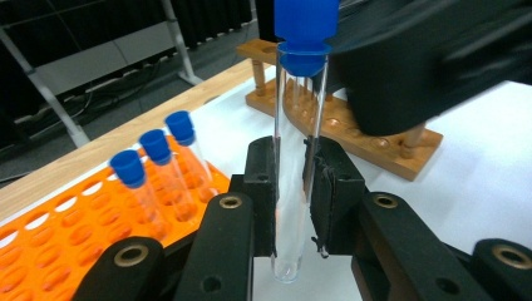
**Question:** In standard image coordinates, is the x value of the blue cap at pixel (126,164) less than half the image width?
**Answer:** Yes.

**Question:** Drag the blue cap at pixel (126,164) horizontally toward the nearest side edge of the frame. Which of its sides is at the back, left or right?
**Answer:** Right.

